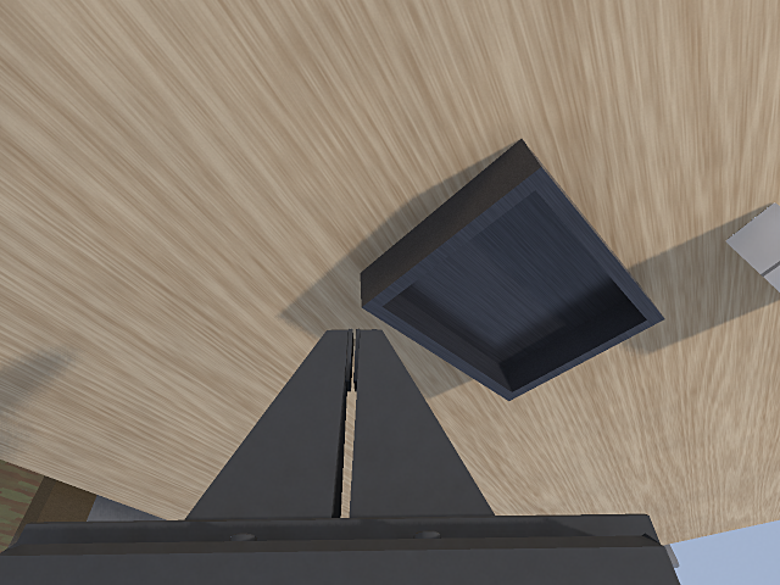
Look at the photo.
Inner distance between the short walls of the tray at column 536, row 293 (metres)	0.118
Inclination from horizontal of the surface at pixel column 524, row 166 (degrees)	90
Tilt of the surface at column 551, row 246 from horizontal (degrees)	0
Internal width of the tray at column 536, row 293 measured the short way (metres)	0.089
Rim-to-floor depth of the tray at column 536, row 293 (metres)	0.019
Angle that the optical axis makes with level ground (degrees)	47
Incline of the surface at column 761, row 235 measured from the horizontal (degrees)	90
